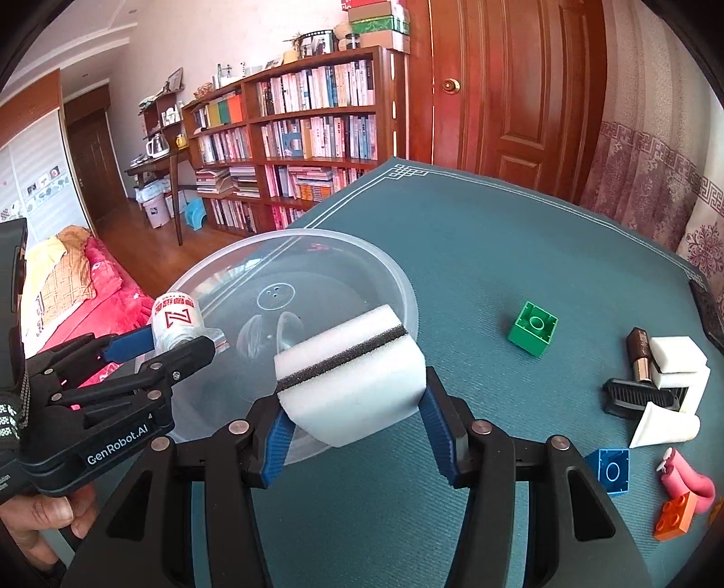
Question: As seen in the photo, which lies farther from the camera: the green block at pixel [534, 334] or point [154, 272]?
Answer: point [154, 272]

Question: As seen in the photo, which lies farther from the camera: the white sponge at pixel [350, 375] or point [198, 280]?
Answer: point [198, 280]

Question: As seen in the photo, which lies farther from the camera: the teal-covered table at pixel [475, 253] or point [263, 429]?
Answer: the teal-covered table at pixel [475, 253]

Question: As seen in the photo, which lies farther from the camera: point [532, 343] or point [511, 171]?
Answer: point [511, 171]

